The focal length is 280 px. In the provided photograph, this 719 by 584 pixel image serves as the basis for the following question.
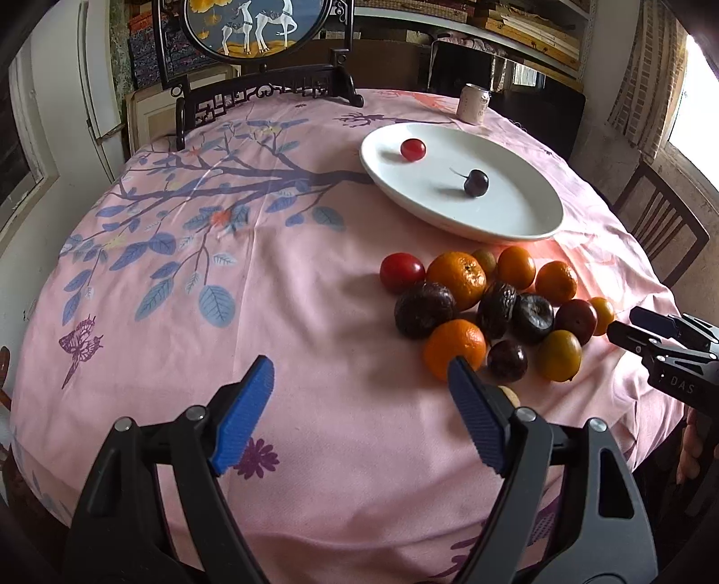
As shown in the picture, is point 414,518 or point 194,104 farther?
point 194,104

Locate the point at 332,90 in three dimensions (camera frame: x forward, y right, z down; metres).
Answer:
(0.525, -0.063, -0.450)

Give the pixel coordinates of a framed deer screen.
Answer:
[256,31]

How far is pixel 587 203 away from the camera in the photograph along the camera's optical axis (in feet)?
1.09

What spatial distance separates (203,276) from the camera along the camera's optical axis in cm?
20.3

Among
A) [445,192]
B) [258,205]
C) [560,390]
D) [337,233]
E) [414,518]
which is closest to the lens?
[414,518]

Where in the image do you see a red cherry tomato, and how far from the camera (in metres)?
(412, 148), 0.309 metres

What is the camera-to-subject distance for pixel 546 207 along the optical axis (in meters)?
0.28

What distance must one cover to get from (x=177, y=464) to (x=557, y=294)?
0.844ft

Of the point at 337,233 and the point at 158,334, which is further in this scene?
the point at 337,233

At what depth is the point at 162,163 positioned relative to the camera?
0.35m

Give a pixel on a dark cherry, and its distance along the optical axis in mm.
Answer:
(475, 183), 280 mm

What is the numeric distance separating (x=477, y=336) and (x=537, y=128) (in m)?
1.92

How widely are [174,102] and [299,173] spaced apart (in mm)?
1224

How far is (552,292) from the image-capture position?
19.2 centimetres

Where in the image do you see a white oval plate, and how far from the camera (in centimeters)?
(516, 225), 26.7 centimeters

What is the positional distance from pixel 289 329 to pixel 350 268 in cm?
7.0

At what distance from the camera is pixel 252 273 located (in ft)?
0.68

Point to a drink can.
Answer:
(473,102)

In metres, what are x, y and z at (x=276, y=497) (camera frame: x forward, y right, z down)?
(0.110, -0.045, 0.114)

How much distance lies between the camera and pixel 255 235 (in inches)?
9.28

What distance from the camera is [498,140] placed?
1.397 feet
